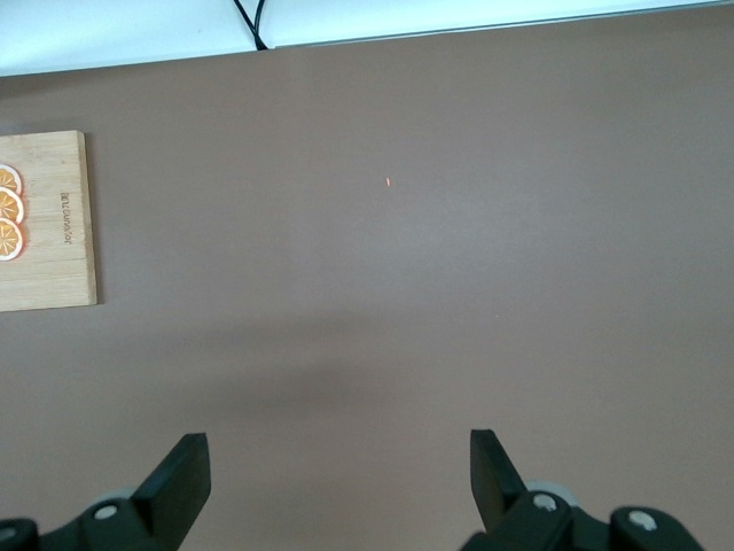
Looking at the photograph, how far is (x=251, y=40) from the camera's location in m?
0.595

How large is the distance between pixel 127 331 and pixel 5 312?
17.9 cm

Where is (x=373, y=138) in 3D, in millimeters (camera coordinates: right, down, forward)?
(4, -186, 593)

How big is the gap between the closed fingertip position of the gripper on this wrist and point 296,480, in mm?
507

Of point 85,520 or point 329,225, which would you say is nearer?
point 85,520

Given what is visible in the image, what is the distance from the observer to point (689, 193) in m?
0.577

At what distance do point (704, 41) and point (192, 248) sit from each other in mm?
729

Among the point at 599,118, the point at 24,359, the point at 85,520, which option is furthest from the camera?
the point at 24,359

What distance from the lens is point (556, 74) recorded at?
1.903ft

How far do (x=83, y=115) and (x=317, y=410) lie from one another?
0.520m

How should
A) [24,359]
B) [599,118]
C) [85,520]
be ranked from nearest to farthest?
[85,520]
[599,118]
[24,359]

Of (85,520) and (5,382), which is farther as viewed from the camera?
(5,382)

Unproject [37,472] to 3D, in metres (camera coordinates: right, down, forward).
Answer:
(-0.474, 0.278, 0.626)

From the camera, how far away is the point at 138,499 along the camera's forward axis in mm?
114

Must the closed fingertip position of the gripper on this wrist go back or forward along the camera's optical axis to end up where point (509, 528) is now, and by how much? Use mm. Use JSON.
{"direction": "back", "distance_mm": 70}

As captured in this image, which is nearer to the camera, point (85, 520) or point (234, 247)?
point (85, 520)

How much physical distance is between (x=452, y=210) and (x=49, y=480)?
0.681 meters

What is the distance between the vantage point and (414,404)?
1.972 ft

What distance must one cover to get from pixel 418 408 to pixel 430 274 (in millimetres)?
181

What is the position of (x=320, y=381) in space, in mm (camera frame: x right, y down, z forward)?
(-67, 142, 606)

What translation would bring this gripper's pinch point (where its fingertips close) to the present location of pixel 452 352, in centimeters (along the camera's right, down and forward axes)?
(12.2, 4.2, 43.3)

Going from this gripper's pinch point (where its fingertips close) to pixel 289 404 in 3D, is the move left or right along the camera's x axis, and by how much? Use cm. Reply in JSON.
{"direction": "left", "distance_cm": 10.0}

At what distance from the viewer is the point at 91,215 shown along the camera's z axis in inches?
23.99

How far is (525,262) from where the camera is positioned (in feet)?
1.933

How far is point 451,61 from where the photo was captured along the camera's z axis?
0.585 metres

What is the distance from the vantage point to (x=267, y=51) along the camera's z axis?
0.596 m

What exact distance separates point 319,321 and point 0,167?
1.570ft
